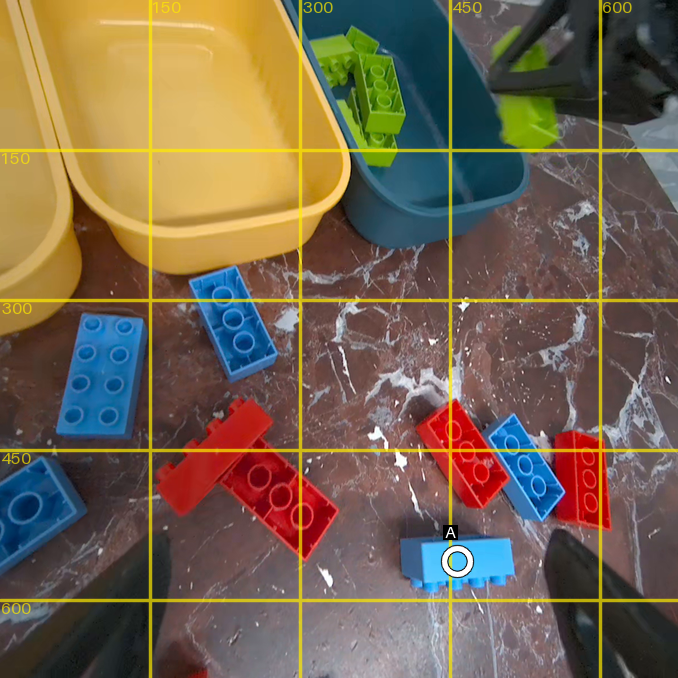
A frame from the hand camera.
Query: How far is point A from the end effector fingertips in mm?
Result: Point A is 165 mm away.
